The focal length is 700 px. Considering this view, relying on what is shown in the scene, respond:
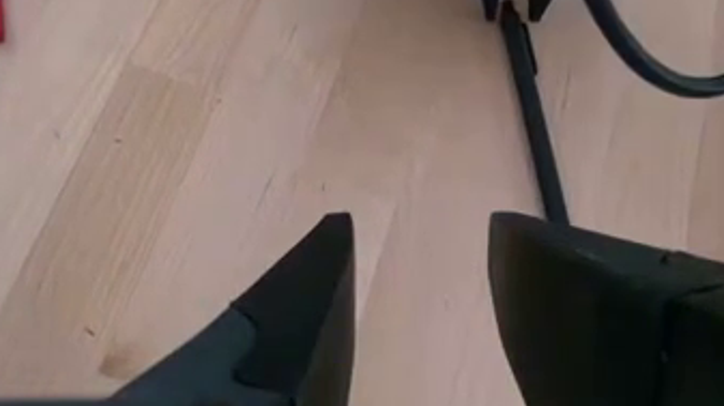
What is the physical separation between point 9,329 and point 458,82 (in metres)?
0.228

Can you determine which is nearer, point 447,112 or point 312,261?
point 312,261

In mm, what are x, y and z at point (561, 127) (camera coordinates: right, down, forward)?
(100, -38, 353)

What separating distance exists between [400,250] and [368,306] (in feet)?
0.095

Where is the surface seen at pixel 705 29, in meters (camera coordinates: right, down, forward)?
(0.191, -0.096, 0.382)

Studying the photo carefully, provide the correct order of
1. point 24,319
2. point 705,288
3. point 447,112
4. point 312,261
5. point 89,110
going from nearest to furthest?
point 705,288, point 312,261, point 24,319, point 89,110, point 447,112

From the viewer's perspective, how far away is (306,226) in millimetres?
321

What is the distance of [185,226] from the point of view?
1.026 feet

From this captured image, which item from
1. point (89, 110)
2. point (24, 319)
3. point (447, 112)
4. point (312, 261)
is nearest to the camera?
point (312, 261)

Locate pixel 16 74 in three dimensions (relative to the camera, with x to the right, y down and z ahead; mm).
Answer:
(-158, -59, 318)

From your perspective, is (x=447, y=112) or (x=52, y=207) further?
(x=447, y=112)

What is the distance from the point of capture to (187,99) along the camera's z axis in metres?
0.327

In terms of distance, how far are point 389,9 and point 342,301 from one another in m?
0.295

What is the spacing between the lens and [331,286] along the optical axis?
8.1 cm

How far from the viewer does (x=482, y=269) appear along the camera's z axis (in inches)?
12.90

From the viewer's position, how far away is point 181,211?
0.314 m

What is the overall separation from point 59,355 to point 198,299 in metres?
0.058

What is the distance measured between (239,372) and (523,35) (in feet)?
1.072

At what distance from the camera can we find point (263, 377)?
0.062m

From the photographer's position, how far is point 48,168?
0.310 m

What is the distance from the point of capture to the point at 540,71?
35.9 cm

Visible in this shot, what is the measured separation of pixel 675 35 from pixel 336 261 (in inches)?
13.87

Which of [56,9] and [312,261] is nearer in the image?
[312,261]
